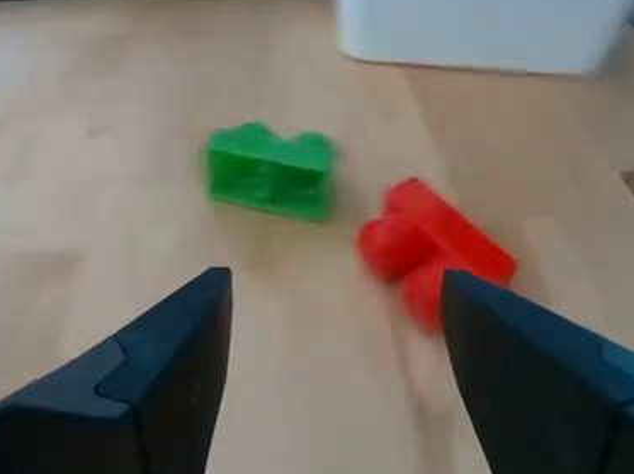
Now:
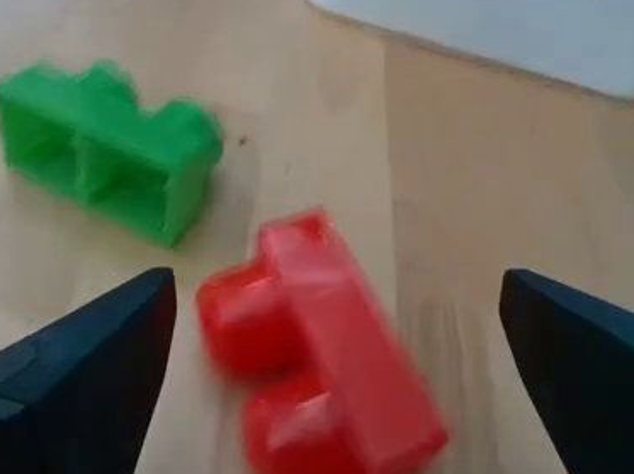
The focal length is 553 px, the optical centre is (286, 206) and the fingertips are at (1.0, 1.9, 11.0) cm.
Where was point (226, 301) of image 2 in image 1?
[378, 235]
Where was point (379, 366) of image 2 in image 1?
[475, 240]
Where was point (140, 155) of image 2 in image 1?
[304, 168]
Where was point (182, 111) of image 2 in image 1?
[313, 138]
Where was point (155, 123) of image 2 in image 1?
[301, 148]
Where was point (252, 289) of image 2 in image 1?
[392, 224]
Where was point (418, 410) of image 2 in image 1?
[499, 255]
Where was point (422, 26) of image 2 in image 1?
[428, 56]
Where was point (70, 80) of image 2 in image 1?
[240, 135]
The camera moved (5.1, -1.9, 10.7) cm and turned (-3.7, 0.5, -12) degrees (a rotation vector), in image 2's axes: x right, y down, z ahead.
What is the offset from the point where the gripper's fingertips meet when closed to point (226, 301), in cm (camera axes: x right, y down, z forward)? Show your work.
Same point in image 1: (378, 235)
Lens distortion: small
Without the rotation = (378, 235) rotated by (3.7, -0.5, 12) degrees = (369, 217)
Disparity in x = 369 - 226 = 143 px
Pixels from centre = 369 - 286 = 83 px
Depth = (focal length * move right - pixels from centre * move ahead) / disparity = (553 * 5.1 - 83 * 10.7) / 143 = (2820.3 - 888.1) / 143 = 1932.2 / 143 = 13.5 cm
Right of the camera = (x - centre x) * depth / focal length = (226 - 286) * 13.5 / 553 = -1.5 cm
Down from the camera = (y - centre y) * depth / focal length = (301 - 206) * 13.5 / 553 = 2.3 cm
Offset = (right, down, depth) - fingertips = (-1.5, 2.3, 13.5) - (1.0, 1.9, 11.0) = (-2.5, 0.4, 2.5) cm
If I closed now, would that point be between the fingertips? no
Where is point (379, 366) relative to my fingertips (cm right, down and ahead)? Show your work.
Same point in image 1: (475, 240)
Lens distortion: small
Without the rotation = (475, 240) rotated by (3.7, -0.5, 12) degrees = (461, 242)
Disparity in y = 242 - 366 = -124 px
Pixels from centre = 242 - 206 = 36 px
Depth = (focal length * move down - pixels from centre * move ahead) / disparity = (553 * (-1.9) - 36 * 10.7) / (-124) = (-1050.7 - 385.2) / (-124) = -1435.9 / (-124) = 11.6 cm
Right of the camera = (x - centre x) * depth / focal length = (379 - 286) * 11.6 / 553 = 2.0 cm
Down from the camera = (y - centre y) * depth / focal length = (366 - 206) * 11.6 / 553 = 3.4 cm
Offset = (right, down, depth) - fingertips = (2.0, 3.4, 11.6) - (1.0, 1.9, 11.0) = (1.0, 1.5, 0.6) cm
If I closed now, would that point be between the fingertips? maybe
